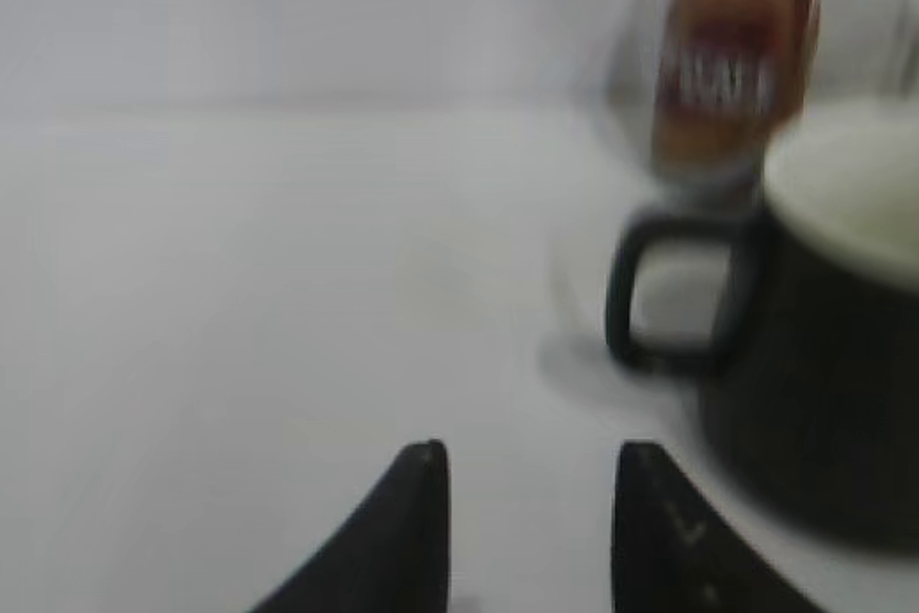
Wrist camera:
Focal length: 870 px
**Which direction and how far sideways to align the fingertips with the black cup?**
7.2 centimetres right

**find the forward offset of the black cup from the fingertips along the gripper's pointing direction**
5.8 centimetres

